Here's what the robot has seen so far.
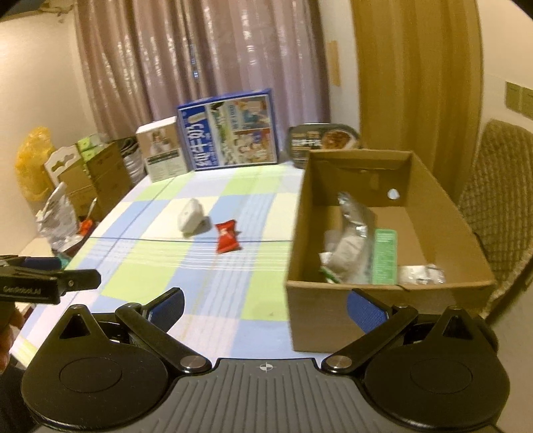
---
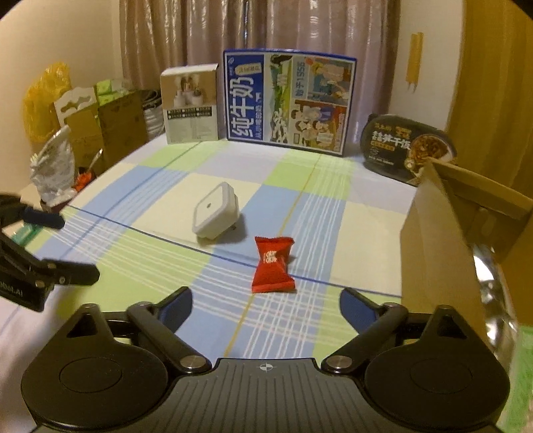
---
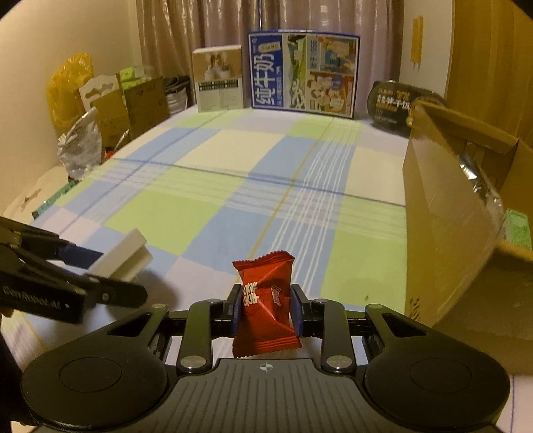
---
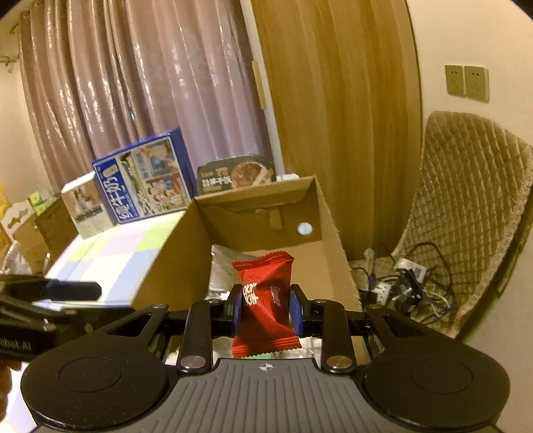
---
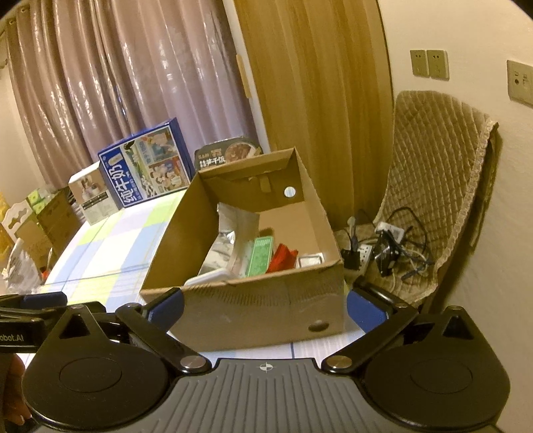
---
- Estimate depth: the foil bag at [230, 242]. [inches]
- It's roughly 13.9 inches from the lens.
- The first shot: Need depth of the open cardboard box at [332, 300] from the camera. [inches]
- Roughly 8.1 inches from the viewpoint.
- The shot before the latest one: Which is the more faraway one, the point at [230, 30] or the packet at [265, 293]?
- It's the point at [230, 30].
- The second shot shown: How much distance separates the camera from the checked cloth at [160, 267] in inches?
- 11.2 inches or so.
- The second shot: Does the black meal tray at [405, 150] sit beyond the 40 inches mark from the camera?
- No.
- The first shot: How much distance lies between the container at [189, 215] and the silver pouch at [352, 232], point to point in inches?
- Somewhere around 12.8 inches.
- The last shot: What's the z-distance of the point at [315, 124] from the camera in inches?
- It's roughly 31.6 inches from the lens.
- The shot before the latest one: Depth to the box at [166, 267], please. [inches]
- Somewhere near 11.9 inches.
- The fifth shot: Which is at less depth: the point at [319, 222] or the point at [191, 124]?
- Should be the point at [319, 222].
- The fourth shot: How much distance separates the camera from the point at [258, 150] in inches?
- Around 59.3 inches.
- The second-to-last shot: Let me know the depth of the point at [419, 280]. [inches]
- It's about 25.2 inches away.
